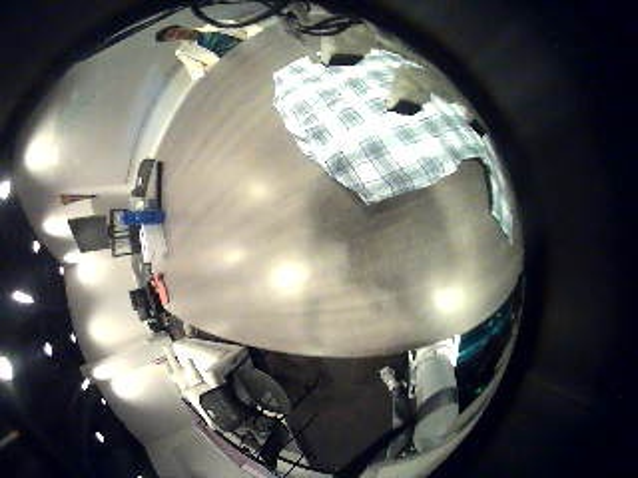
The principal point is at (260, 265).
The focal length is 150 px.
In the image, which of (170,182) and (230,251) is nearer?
(230,251)

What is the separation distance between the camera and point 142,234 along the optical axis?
624 mm

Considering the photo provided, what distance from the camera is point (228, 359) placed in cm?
126.5

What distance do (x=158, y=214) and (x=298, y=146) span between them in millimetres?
714

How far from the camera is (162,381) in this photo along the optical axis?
2.814m

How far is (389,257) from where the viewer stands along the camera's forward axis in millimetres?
164

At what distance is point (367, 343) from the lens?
194 mm

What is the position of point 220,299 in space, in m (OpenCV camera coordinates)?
(-0.119, 0.105, 0.435)

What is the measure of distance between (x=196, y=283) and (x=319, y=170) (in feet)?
1.666

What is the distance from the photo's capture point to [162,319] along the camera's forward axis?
11.916 ft

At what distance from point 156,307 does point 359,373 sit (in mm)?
4389

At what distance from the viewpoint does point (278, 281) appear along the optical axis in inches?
11.47

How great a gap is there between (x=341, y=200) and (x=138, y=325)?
524.0 centimetres

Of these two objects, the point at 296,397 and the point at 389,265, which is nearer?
the point at 389,265

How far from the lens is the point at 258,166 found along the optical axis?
10.82 inches

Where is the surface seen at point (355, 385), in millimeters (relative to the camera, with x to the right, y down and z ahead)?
(791, 994, 866)

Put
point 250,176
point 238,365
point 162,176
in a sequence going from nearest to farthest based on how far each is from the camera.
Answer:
point 250,176, point 162,176, point 238,365

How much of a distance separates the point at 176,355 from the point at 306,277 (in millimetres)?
3359

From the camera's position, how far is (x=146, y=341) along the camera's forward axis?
3299 mm

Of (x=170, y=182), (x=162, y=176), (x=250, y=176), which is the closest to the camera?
(x=250, y=176)

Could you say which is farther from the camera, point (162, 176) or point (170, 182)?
point (162, 176)

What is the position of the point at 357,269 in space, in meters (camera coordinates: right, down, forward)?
(0.145, 0.007, 0.196)

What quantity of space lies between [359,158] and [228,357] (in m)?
1.604
